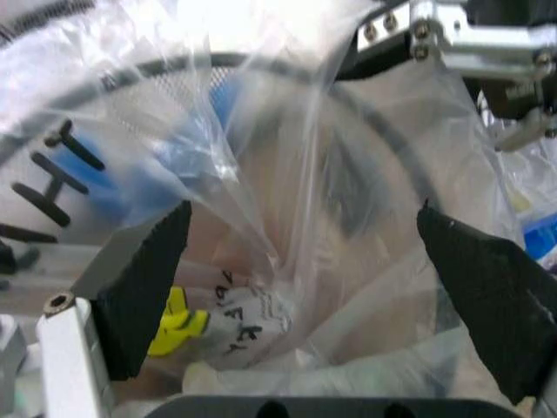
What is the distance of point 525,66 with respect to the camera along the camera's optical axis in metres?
0.120

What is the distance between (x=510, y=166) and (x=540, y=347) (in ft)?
1.798

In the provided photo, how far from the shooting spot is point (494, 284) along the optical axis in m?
0.084

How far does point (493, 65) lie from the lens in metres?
0.123

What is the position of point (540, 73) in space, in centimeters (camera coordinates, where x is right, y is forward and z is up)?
(11.4, 12.2, 4.5)

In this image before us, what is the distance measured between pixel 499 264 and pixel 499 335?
16mm

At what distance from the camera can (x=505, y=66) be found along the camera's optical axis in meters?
0.122

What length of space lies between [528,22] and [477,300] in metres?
0.091

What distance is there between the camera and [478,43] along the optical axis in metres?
0.117

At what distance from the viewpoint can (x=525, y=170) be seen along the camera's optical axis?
1.597ft

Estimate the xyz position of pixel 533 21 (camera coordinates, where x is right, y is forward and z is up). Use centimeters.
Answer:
(10.3, 11.4, 5.8)

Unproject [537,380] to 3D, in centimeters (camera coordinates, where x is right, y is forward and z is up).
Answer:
(6.7, 7.3, -3.3)

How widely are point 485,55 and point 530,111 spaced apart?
4.6cm

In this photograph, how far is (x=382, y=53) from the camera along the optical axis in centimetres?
13.9

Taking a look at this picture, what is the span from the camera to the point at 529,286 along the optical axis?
0.246ft

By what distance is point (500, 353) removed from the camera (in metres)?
0.082
